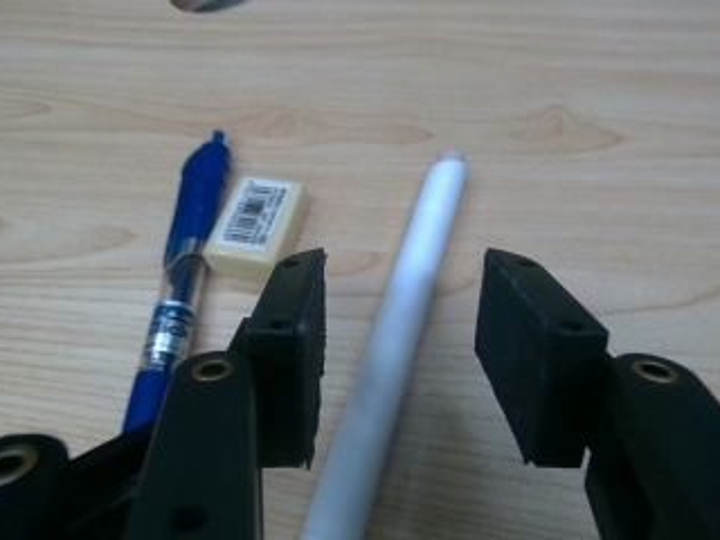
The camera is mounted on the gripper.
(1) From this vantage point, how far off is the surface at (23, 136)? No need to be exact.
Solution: 20 centimetres
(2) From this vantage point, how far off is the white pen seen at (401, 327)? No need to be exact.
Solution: 13 centimetres
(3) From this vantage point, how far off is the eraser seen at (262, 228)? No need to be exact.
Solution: 14 centimetres
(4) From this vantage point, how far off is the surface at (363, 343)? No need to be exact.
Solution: 14 centimetres
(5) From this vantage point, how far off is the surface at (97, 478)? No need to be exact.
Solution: 6 centimetres
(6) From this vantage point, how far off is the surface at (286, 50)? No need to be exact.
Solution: 22 centimetres
